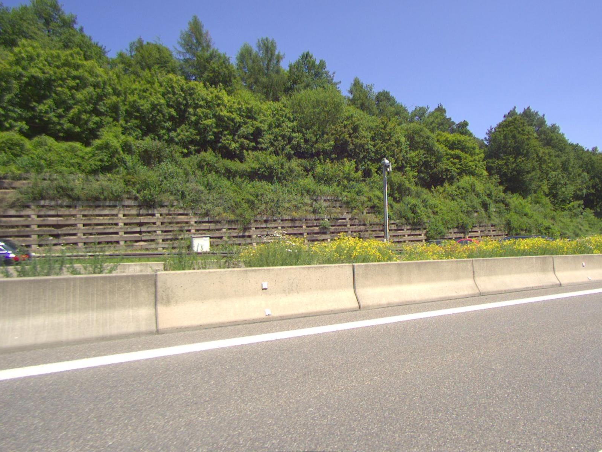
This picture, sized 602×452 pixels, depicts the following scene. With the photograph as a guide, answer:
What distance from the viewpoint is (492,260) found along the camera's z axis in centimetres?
915

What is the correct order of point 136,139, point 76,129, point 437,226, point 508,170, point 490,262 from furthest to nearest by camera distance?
point 508,170 > point 437,226 > point 76,129 > point 136,139 > point 490,262

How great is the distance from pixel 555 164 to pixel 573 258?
65.5m

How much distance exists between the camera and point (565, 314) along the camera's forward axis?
6.45 metres

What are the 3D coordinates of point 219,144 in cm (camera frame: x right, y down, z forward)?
(-760, -726, 3476)

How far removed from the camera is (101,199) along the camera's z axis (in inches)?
1006

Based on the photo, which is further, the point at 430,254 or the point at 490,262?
the point at 490,262

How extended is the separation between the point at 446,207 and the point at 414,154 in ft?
31.7

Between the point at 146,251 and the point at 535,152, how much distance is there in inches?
2371

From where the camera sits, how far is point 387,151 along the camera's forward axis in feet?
141

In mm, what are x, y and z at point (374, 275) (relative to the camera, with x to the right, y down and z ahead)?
(1463, 939, 7302)

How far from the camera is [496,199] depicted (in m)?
48.2

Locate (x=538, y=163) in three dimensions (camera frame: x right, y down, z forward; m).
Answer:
(39.86, -10.02, 60.82)

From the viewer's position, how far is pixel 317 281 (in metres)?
6.64

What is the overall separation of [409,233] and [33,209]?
3180 centimetres

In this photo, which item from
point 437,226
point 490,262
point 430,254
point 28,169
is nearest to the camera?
point 430,254

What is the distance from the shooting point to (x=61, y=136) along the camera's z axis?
104ft

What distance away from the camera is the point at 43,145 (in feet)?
82.7

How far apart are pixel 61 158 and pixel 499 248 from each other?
2679 cm

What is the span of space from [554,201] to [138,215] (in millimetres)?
70943

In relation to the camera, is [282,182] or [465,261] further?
[282,182]

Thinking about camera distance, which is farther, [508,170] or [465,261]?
[508,170]

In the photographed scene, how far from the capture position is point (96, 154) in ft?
85.2
